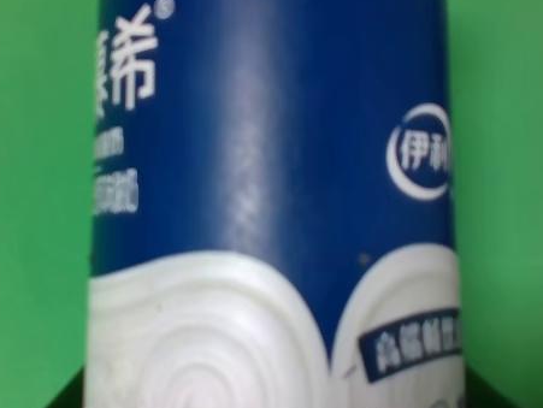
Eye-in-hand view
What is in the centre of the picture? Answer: A blue and white yogurt drink bottle
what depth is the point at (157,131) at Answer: Roughly 0.079 m
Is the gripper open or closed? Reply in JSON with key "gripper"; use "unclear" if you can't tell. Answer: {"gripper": "unclear"}
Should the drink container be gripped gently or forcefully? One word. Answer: Gently
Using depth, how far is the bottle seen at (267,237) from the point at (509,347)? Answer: Roughly 0.084 m
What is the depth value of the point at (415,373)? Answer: Roughly 0.080 m
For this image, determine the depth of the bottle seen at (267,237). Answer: Roughly 0.076 m
